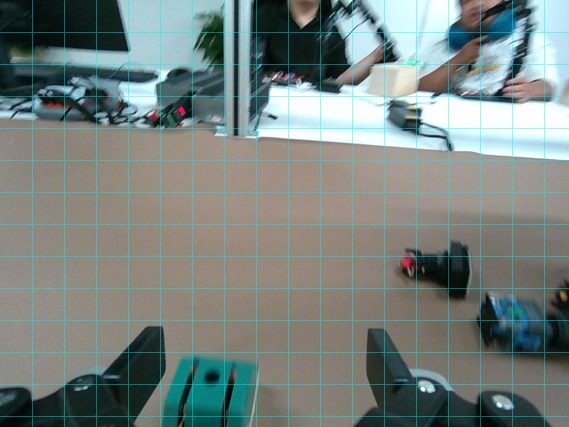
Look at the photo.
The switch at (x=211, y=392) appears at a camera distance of 0.18 m.
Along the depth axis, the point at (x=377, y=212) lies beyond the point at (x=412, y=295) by 0.13 m.
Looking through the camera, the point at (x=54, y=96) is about 0.69 m away.
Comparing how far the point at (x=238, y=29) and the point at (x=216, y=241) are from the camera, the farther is the point at (x=238, y=29).
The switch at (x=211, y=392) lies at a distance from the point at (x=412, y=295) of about 0.21 m.
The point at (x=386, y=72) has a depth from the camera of 1.12 m.
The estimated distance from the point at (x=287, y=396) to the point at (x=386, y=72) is 1.12 m.
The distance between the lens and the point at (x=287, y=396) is 0.23 m.
